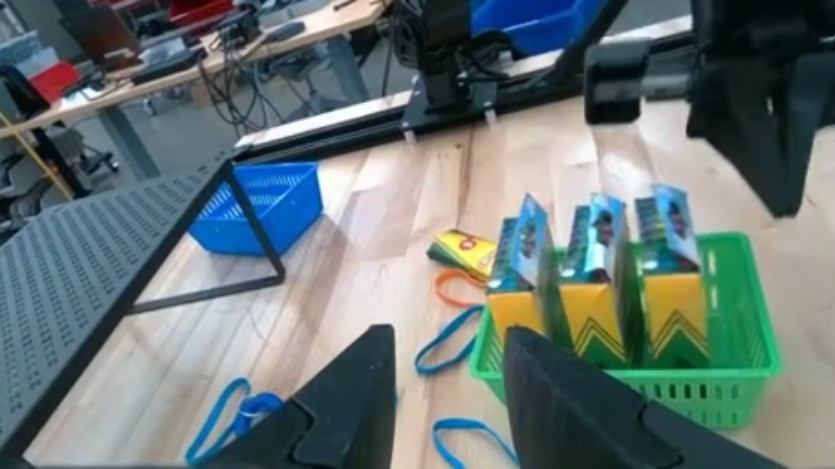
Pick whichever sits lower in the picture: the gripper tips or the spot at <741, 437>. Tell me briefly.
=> The spot at <741, 437> is lower in the picture.
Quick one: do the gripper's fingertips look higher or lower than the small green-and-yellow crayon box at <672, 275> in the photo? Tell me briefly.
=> The gripper's fingertips are lower in the photo.
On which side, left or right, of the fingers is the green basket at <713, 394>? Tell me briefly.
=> Right, no doubt.
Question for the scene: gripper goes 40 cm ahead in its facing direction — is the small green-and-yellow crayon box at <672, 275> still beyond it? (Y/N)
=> N
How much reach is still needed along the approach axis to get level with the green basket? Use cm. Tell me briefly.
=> Approximately 15.0 cm.
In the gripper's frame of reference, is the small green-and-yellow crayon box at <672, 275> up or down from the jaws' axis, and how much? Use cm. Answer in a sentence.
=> In gripper coordinates, the vertical correction needed to align with the small green-and-yellow crayon box at <672, 275> is 5.2 cm down.
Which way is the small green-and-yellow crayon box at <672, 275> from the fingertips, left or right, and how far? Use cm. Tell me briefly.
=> For the small green-and-yellow crayon box at <672, 275>: 12.2 cm right.
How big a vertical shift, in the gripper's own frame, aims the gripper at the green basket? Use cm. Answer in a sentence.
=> That's 10.7 cm down, gripper frame.
